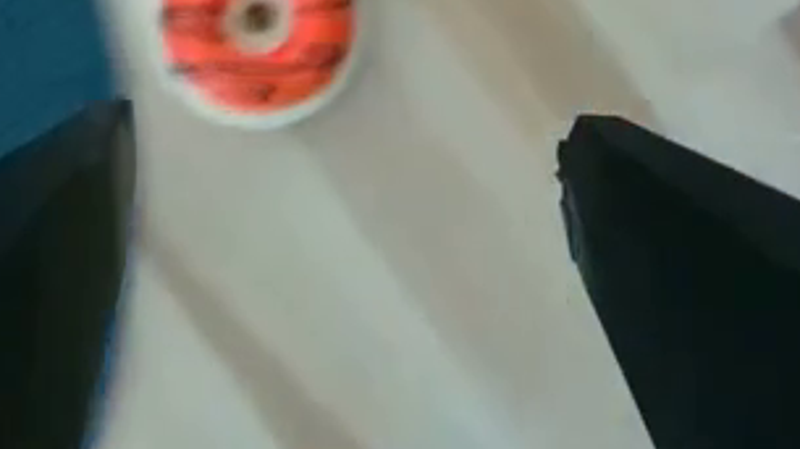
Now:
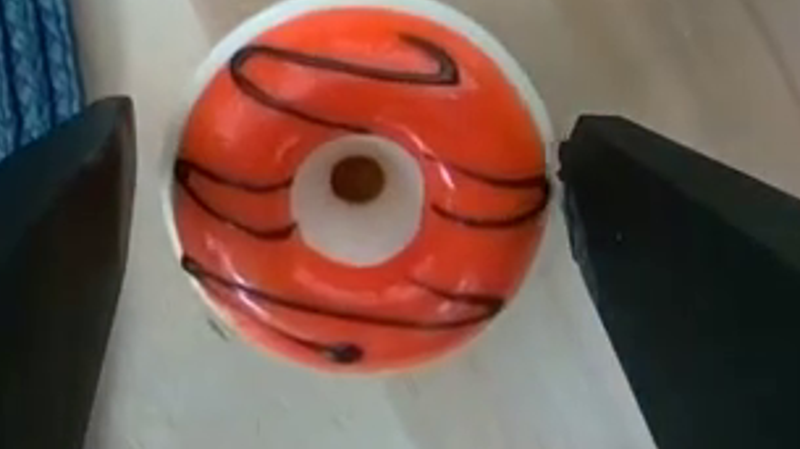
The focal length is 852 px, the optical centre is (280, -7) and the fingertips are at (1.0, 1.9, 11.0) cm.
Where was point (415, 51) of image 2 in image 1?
out of view
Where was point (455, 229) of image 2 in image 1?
[309, 20]
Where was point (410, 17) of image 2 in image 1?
out of view
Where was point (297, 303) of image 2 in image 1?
[235, 70]
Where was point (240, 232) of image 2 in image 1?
[198, 41]
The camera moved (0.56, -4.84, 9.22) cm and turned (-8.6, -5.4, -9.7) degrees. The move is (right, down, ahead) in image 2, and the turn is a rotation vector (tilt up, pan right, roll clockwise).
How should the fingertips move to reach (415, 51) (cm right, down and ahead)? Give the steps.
In image 1: out of view, so can't triangulate
Depth by eye ≈ 10.0 cm
Right of the camera = (x - centre x) * depth / focal length = (415 - 280) * 10.0 / 852 = 1.6 cm
Down from the camera = (y - centre y) * depth / focal length = (51 - (-7)) * 10.0 / 852 = 0.7 cm
Offset = (right, down, depth) - fingertips = (1.6, 0.7, 10.0) - (1.0, 1.9, 11.0) = (0.6, -1.2, -1.0) cm
Would the fingertips close on that exact spot? maybe
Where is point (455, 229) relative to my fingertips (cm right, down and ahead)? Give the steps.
In image 1: (309, 20)
Lens distortion: small
Corrected for the turn = (309, 20) rotated by (8.6, 5.4, 9.7) degrees = (396, -97)
Shift in y = -97 - 229 = -326 px
Pixels from centre = -97 - (-7) = -90 px
Depth = (focal length * move down - pixels from centre * move ahead) / shift = (852 * (-4.84) - (-90) * 9.22) / (-326) = (-4123.68 - (-829.8)) / (-326) = -3293.88 / (-326) = 10.1 cm
Right of the camera = (x - centre x) * depth / focal length = (455 - 280) * 10.1 / 852 = 2.1 cm
Down from the camera = (y - centre y) * depth / focal length = (229 - (-7)) * 10.1 / 852 = 2.8 cm
Offset = (right, down, depth) - fingertips = (2.1, 2.8, 10.1) - (1.0, 1.9, 11.0) = (1.1, 0.9, -0.9) cm
Would the fingertips close on that exact spot? yes
